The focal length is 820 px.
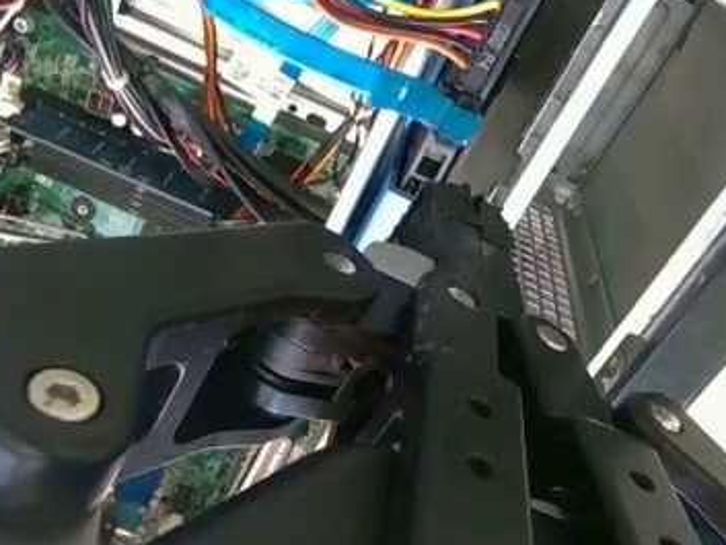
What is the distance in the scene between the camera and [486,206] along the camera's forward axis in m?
0.160

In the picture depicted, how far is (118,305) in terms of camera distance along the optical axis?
0.085 m

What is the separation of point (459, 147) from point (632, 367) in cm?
7.2

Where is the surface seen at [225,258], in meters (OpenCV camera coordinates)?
(-0.017, -0.002, 0.101)

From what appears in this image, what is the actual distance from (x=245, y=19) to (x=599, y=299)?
159 millimetres

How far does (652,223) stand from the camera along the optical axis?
270 millimetres

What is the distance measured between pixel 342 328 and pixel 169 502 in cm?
38.9

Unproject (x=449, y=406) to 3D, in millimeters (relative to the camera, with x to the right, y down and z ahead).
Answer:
(9, 14, 88)

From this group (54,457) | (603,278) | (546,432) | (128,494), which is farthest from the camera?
(128,494)

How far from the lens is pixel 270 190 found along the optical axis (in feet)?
0.970

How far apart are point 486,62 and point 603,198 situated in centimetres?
15.9

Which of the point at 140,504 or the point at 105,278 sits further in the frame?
the point at 140,504

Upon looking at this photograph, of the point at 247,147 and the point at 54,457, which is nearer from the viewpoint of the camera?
the point at 54,457

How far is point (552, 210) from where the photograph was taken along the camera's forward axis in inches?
13.96

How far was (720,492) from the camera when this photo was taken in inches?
4.14

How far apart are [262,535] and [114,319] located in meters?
0.027

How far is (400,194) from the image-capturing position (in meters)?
0.207

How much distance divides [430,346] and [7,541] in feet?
0.182

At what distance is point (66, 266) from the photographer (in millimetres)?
86

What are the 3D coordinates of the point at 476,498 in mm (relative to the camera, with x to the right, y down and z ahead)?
(11, 21, 76)

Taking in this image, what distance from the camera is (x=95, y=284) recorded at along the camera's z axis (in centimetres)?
8.5

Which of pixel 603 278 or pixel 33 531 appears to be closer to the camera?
pixel 33 531

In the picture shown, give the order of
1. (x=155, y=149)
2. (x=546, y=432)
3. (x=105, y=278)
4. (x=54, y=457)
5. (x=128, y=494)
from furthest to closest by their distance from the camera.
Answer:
(x=128, y=494), (x=155, y=149), (x=546, y=432), (x=105, y=278), (x=54, y=457)
